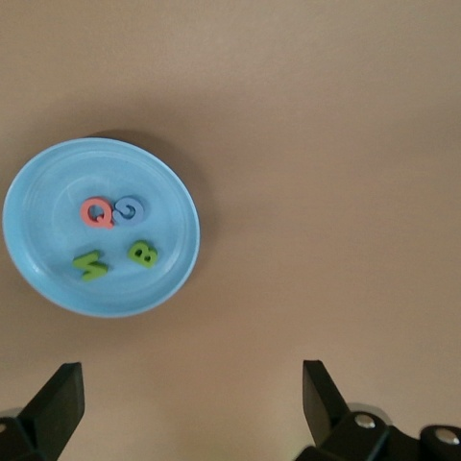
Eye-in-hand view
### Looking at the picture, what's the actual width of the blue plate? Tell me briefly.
My estimate is 19.6 cm.

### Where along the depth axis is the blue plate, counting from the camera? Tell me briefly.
Somewhere near 39.6 cm.

